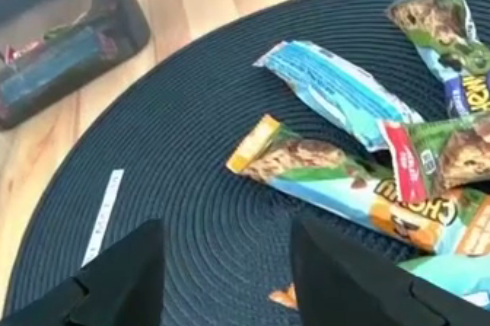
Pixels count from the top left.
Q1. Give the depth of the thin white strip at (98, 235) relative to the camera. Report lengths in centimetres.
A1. 31.2 centimetres.

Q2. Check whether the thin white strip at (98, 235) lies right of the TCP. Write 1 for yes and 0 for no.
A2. 0

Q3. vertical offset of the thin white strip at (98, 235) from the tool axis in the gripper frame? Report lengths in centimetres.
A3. 9.8 centimetres down.

